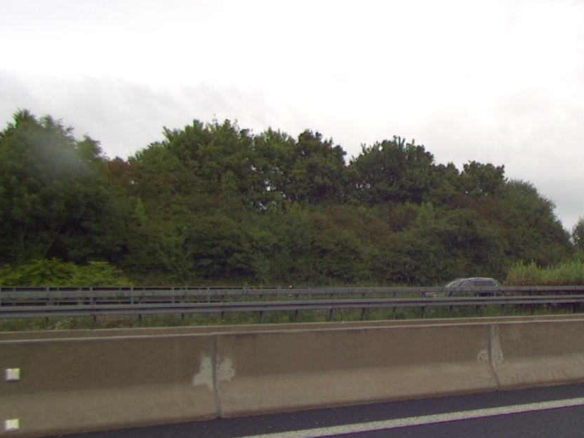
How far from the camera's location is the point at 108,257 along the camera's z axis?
1760 inches

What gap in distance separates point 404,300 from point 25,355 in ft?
67.9

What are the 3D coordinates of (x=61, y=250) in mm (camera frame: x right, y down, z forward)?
(-13684, 1940, 44036)

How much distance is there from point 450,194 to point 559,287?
99.8 ft

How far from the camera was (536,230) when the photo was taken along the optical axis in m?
59.1

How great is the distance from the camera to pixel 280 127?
57.1m

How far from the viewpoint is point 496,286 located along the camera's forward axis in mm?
28263

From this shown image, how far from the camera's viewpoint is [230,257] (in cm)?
4504

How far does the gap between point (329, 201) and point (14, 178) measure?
2314cm

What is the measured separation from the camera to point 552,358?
8.70 metres

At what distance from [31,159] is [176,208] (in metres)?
10.4

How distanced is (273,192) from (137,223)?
485 inches

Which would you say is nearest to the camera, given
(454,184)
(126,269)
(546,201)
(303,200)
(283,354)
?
(283,354)

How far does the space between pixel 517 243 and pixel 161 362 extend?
54507mm

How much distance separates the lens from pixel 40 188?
40.0m

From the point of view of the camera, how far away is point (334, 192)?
181ft

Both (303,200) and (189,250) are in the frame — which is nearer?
(189,250)

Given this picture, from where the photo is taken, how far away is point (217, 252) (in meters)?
45.6

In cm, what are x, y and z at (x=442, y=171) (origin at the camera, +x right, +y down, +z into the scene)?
(1480, -457, 6656)

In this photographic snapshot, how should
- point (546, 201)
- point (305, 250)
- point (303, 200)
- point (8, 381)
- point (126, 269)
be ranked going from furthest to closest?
point (546, 201) → point (303, 200) → point (305, 250) → point (126, 269) → point (8, 381)

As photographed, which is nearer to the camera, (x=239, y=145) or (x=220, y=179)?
(x=220, y=179)

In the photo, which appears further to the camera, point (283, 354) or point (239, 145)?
point (239, 145)

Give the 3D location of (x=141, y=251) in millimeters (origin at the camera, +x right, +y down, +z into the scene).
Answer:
(-9082, 1971, 44173)
